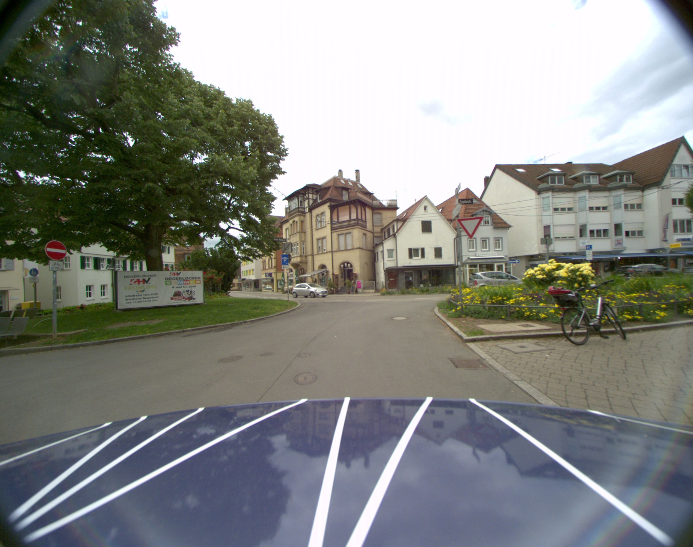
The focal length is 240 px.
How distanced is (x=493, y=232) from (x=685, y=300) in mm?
22478

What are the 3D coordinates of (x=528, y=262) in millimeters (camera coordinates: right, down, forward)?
(21290, -1568, 28735)

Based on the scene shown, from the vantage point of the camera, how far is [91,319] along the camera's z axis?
10.2 m

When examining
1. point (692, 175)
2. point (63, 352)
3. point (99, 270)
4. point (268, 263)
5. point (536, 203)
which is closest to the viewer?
point (63, 352)

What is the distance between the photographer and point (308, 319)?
9.82 metres

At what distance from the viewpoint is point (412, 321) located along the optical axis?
27.2 feet

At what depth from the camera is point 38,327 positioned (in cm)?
928

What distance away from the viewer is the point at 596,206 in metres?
26.9

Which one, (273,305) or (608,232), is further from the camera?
(608,232)

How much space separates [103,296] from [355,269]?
25.2 m

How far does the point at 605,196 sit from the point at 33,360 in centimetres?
4349

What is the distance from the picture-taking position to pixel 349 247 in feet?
95.3

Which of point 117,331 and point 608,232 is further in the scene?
point 608,232

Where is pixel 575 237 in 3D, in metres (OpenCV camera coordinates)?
(25.03, -4.22, 26.73)

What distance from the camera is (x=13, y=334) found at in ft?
23.9

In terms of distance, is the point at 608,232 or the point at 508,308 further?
the point at 608,232

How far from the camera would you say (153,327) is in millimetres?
8648

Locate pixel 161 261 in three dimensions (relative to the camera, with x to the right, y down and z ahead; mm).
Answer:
(-9999, -812, 13020)

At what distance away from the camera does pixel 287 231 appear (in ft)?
134

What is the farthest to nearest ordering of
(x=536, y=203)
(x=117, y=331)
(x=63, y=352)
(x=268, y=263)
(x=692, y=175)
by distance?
(x=268, y=263), (x=536, y=203), (x=692, y=175), (x=117, y=331), (x=63, y=352)

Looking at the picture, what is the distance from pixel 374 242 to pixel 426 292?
12.4 metres

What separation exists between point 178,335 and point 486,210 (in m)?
29.5

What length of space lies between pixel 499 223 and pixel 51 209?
3302 cm
